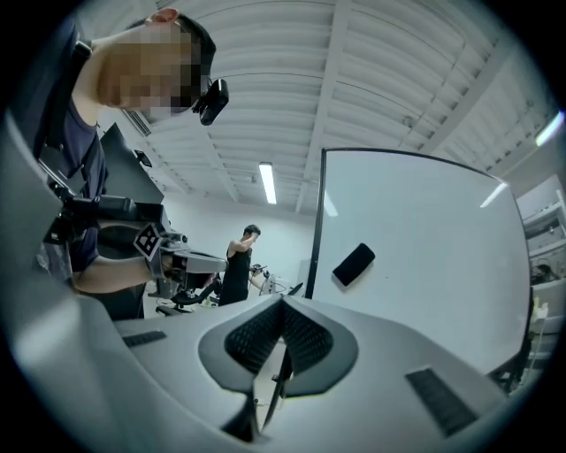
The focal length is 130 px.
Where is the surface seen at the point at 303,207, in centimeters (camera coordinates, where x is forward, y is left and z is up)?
(369.5, -60.6, 52.2)

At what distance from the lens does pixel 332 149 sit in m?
0.477

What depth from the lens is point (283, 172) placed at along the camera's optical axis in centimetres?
252.1

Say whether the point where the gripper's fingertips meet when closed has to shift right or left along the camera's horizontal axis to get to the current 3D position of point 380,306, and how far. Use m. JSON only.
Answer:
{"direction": "right", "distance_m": 0.256}

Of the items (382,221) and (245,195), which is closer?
(382,221)

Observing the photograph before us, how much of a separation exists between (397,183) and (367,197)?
132 millimetres

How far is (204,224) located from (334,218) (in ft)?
12.637

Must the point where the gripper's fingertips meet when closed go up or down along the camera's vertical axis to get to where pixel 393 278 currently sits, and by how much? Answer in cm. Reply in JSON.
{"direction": "down", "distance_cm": 8.3}

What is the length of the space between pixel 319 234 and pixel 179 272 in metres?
0.355

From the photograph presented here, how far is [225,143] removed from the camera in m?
2.013

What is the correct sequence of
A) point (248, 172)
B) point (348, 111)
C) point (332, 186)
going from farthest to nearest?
point (248, 172) → point (348, 111) → point (332, 186)

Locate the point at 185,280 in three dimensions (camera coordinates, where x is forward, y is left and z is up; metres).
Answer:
(0.221, 0.194, -0.110)

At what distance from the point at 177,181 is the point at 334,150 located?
4.306m

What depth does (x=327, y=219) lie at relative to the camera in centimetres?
38.4

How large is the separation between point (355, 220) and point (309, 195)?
9.345 ft

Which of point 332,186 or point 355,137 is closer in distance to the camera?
point 332,186

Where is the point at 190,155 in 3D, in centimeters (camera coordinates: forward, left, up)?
(233.9, 197.6, 152.7)

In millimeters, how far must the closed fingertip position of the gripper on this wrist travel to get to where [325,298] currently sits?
270

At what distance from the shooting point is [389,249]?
11.90 inches

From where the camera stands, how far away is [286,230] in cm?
361.9

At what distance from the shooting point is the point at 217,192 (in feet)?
12.174

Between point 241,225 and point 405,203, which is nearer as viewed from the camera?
point 405,203

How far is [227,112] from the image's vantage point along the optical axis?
1.436 meters

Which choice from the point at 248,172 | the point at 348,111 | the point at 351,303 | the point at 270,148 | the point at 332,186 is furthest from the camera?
the point at 248,172

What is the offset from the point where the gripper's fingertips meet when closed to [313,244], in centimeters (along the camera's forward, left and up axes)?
(26.4, -9.6, 0.0)

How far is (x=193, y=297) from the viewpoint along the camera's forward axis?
1.818 metres

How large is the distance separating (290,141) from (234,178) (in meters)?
1.751
